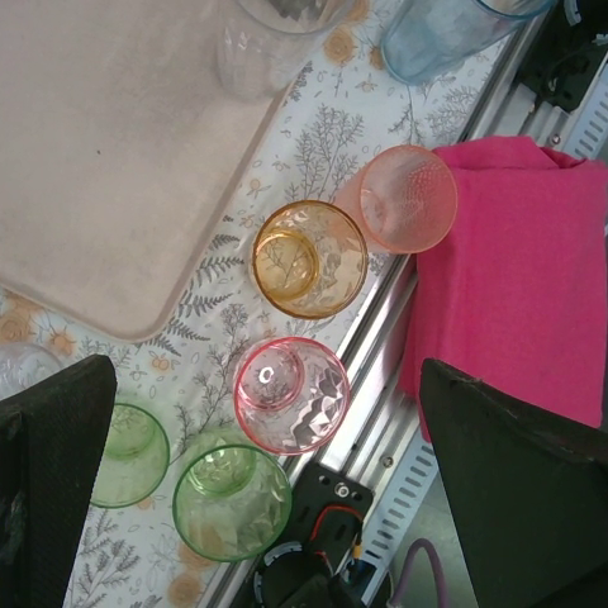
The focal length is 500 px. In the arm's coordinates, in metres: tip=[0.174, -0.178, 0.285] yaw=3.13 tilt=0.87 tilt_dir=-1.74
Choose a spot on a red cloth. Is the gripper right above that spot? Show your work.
Red cloth: pixel (509, 307)
Where the gripper would land: (209, 321)
Offset right in the image ≈ 0.253 m
Offset up in the image ≈ 0.013 m
Image right, in the arm's axes = (cos(yaw), sin(yaw)) = (cos(3.13), sin(3.13)) = (-1.000, 0.012)
Image up, in the arm's axes = (-sin(yaw), cos(yaw)) = (-0.012, -1.000)
Move = offset right * image right + offset up * image up = 0.253 * (-1.000, 0.012) + 0.013 * (-0.012, -1.000) = (-0.253, -0.010) m
Target = tip + move = (0.174, -0.178) + (-0.253, -0.010) = (-0.079, -0.188) m
Distance to move = sqrt((-0.253)^2 + (-0.010)^2) = 0.253 m
Lined up (within 0.02 m)? 0.253 >= 0.02, so no
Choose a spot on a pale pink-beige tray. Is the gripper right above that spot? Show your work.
Pale pink-beige tray: pixel (58, 145)
Where the gripper would land: (209, 321)
Offset right in the image ≈ -0.122 m
Offset up in the image ≈ 0.142 m
Image right, in the arm's axes = (cos(yaw), sin(yaw)) = (cos(3.13), sin(3.13)) = (-1.000, 0.012)
Image up, in the arm's axes = (-sin(yaw), cos(yaw)) = (-0.012, -1.000)
Move = offset right * image right + offset up * image up = -0.122 * (-1.000, 0.012) + 0.142 * (-0.012, -1.000) = (0.120, -0.143) m
Target = tip + move = (0.174, -0.178) + (0.120, -0.143) = (0.294, -0.321) m
Distance to move = sqrt(0.120^2 + (-0.143)^2) = 0.187 m
Lined up (within 0.02 m)? 0.187 >= 0.02, so no
